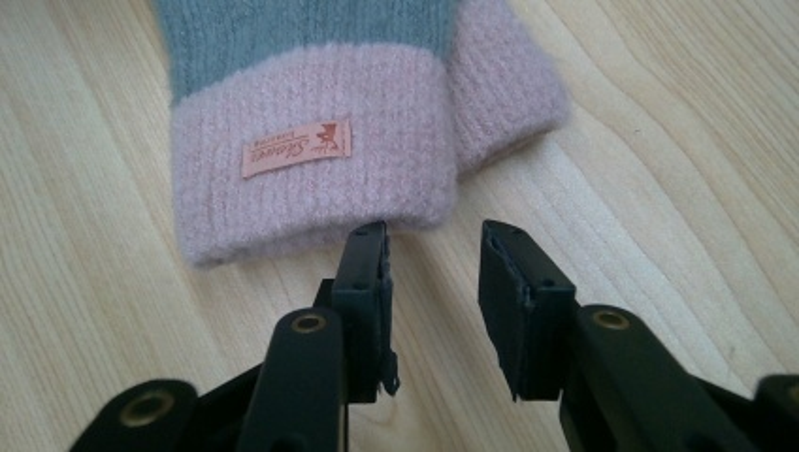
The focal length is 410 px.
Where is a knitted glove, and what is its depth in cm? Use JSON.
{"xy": [315, 136], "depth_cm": 10.9}
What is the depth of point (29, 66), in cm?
14.4
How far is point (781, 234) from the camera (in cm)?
13.2
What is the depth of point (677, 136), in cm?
13.7
